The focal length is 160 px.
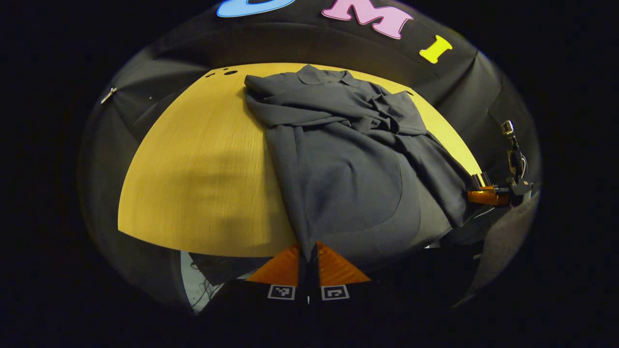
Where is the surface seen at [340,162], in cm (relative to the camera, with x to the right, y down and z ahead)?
(4.2, -2.3, 20.0)

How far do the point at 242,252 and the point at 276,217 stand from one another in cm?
6.2

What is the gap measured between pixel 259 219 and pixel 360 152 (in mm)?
168

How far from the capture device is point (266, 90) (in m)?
0.246

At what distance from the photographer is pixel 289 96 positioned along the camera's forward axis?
23.4cm

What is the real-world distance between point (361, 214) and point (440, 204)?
15.7cm

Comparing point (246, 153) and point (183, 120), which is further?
point (183, 120)

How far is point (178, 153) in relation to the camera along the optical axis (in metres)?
0.207

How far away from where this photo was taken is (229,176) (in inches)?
7.49

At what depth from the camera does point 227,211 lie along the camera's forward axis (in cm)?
16.4

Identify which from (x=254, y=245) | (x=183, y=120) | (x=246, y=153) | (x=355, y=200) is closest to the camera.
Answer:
(x=254, y=245)

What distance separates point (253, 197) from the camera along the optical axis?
0.180m

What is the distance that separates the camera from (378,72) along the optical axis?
1.633 feet

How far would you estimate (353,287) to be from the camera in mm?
62

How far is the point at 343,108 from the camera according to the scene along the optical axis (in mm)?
235

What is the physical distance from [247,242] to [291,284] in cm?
9.8

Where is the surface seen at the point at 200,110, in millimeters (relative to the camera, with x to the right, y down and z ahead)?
(-260, -182, 273)

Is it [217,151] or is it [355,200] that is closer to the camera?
[355,200]

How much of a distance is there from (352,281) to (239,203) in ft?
0.506

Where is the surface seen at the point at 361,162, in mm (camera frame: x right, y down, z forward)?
(71, -24, 203)

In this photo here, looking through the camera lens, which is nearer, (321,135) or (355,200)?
(355,200)

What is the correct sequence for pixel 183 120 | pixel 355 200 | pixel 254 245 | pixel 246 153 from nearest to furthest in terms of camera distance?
pixel 254 245 → pixel 355 200 → pixel 246 153 → pixel 183 120

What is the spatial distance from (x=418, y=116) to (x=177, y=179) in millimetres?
537
